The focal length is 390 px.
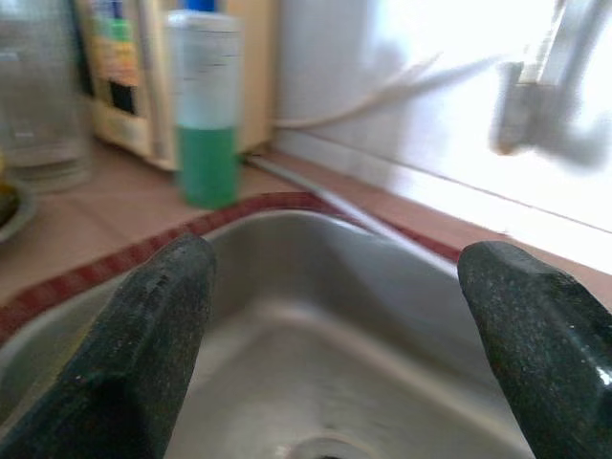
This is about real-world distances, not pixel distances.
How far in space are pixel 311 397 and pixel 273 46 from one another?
399 millimetres

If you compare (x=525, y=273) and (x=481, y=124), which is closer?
(x=525, y=273)

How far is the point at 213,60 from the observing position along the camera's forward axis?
1.027 ft

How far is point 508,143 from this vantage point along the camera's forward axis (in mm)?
295

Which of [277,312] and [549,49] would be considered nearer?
[549,49]

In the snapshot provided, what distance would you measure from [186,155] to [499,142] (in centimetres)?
26.9

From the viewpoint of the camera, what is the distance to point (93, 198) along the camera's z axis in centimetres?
37.7

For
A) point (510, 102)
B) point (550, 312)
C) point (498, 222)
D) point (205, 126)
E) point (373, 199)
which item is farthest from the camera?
point (373, 199)

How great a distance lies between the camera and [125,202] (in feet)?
1.236

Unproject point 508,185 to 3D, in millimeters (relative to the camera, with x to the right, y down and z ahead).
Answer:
(199, -38, 375)

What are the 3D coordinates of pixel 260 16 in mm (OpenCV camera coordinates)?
(-49, -227, 416)

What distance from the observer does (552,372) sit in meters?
0.065

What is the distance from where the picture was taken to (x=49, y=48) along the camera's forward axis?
1.119ft

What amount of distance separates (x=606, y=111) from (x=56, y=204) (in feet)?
1.606

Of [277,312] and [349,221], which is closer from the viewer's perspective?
[349,221]

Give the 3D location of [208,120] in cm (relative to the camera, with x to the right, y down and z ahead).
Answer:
(-8.5, -9.1, 33.7)

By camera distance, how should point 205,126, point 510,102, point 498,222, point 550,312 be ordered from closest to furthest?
point 550,312 < point 510,102 < point 205,126 < point 498,222

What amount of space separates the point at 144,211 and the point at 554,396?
36.1cm

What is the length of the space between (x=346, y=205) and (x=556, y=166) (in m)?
0.196

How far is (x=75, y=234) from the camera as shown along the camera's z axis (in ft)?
1.057

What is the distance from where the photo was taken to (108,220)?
34.6 centimetres

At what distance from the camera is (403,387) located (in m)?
0.396

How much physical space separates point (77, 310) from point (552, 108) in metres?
0.414
